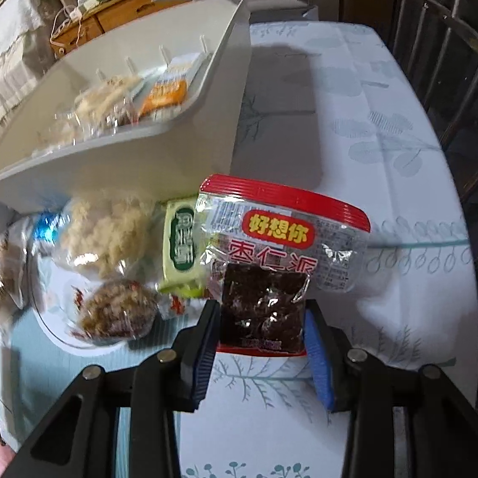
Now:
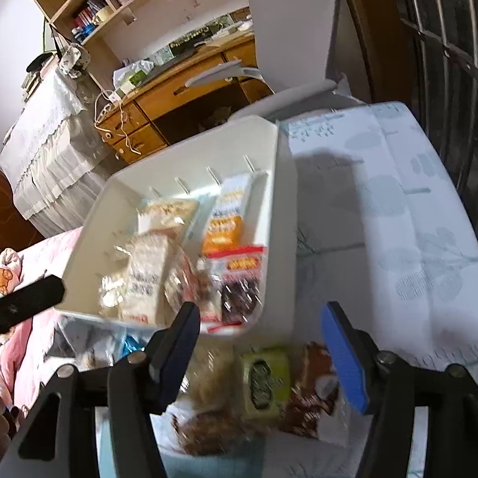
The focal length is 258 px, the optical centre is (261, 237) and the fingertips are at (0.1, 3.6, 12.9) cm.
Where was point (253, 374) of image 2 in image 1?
[176, 223]
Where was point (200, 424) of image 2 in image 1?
[105, 294]
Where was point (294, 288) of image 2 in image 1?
[234, 137]
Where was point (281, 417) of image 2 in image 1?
[206, 278]
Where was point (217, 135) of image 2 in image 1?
[175, 12]
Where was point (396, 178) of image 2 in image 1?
[353, 71]
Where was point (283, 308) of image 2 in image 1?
[221, 137]
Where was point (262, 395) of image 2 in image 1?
[184, 250]
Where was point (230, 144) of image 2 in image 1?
[186, 22]
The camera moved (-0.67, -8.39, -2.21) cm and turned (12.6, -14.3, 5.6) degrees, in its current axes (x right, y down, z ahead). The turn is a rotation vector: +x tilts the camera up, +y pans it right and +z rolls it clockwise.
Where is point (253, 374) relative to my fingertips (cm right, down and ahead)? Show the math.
Match in image 1: (176, 223)
Lens distortion: too large to triangulate
Depth ≈ 19.8 cm
Right of the camera ≈ -0.7 cm
Down from the camera ≈ 11.6 cm
From the fingertips = (right, down, depth) − fingertips = (-0.7, 11.6, 19.8) − (0.1, 3.6, 12.9) = (-0.8, 8.0, 6.9) cm
Between the fingers? no
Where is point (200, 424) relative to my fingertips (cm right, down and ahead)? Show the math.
Match in image 1: (105, 294)
Lens distortion: too large to triangulate
Depth ≈ 17.7 cm
Right of the camera ≈ -5.3 cm
Down from the camera ≈ 16.3 cm
From the fingertips = (right, down, depth) − fingertips = (-5.3, 16.3, 17.7) − (0.1, 3.6, 12.9) = (-5.4, 12.7, 4.8) cm
Between the fingers? no
